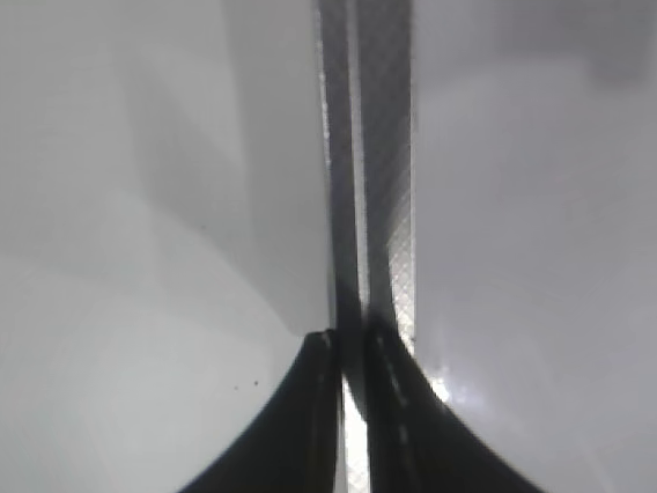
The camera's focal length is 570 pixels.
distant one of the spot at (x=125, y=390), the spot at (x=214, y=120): The spot at (x=125, y=390).
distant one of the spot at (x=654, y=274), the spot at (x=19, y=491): The spot at (x=19, y=491).
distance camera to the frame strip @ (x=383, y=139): 4.2 inches.
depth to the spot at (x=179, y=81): 4.0 inches.
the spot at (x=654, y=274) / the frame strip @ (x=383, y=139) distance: 2.7 inches.
